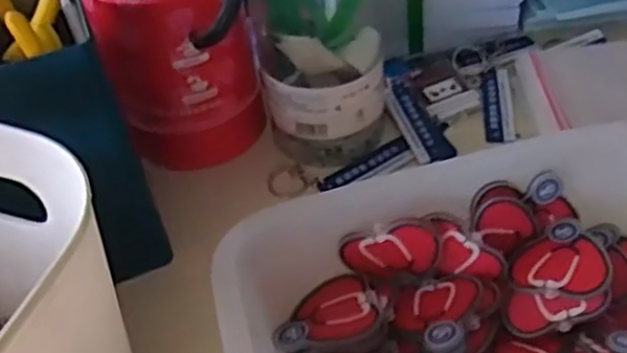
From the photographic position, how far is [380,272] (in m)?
0.378

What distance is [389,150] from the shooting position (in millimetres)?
467

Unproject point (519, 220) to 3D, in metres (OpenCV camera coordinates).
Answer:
(0.110, 0.023, 0.378)

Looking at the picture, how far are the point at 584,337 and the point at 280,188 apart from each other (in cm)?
20.5

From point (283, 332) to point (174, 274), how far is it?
0.303 ft

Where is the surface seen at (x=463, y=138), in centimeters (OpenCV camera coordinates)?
(9.9, -2.5, 47.3)

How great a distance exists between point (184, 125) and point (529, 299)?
22.3cm

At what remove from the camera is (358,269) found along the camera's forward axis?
376mm

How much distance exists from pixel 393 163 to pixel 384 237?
108 millimetres

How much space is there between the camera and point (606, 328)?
342 millimetres

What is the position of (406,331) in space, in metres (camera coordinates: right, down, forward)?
(0.046, 0.076, 0.354)

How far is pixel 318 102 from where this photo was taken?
0.429 meters

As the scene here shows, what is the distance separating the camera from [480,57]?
51.7cm

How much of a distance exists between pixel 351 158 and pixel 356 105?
4.2 centimetres

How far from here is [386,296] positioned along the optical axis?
365 millimetres

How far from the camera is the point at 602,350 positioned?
329 millimetres

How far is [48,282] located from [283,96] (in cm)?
22.4

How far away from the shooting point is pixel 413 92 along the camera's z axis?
0.497m
